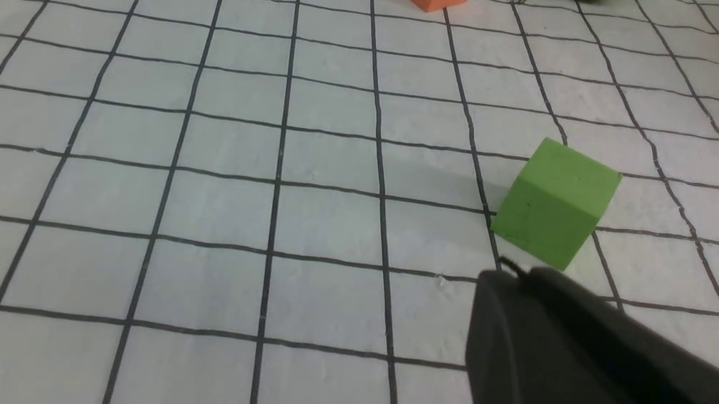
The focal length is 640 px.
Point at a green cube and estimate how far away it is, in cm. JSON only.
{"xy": [554, 200], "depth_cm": 25.3}
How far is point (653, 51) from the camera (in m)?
0.409
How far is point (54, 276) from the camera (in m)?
0.236
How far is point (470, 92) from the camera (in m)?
0.352
